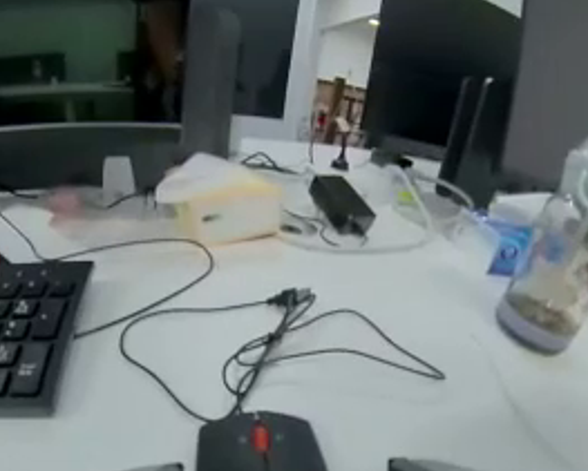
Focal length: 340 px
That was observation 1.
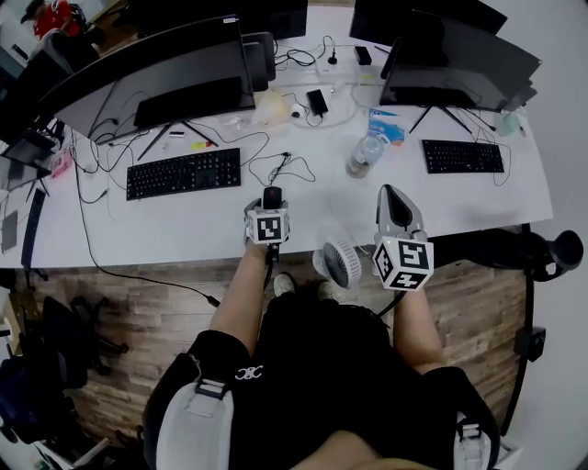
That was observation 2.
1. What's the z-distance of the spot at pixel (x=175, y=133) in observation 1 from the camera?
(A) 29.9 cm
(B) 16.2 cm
A
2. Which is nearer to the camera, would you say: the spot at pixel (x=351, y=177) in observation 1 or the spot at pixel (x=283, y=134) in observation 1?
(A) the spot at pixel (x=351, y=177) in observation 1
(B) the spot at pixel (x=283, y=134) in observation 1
A
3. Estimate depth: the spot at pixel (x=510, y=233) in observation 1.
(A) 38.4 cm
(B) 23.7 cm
A
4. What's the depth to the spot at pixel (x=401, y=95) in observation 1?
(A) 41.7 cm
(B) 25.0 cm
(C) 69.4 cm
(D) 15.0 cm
C
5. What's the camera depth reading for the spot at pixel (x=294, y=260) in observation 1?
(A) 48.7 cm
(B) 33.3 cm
B
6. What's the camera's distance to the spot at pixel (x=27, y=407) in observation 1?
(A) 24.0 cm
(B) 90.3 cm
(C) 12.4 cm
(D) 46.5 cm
C
